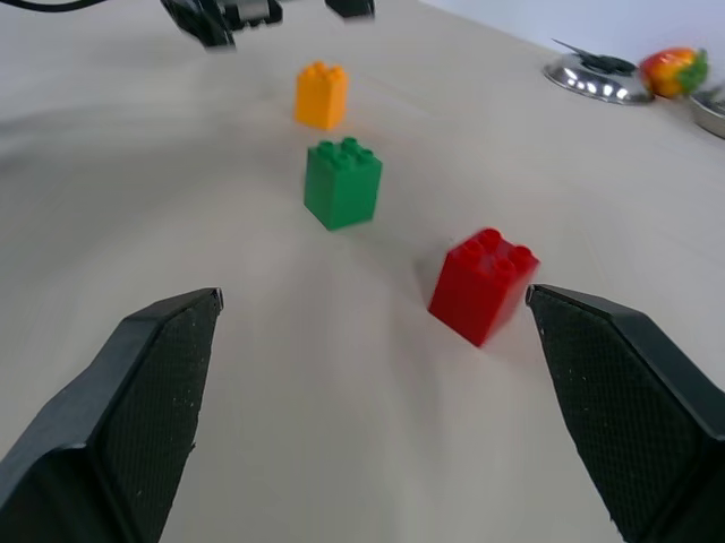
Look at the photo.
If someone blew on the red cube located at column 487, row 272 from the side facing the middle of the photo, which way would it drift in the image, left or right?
right
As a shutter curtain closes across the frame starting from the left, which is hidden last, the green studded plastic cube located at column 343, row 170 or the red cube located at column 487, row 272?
the red cube
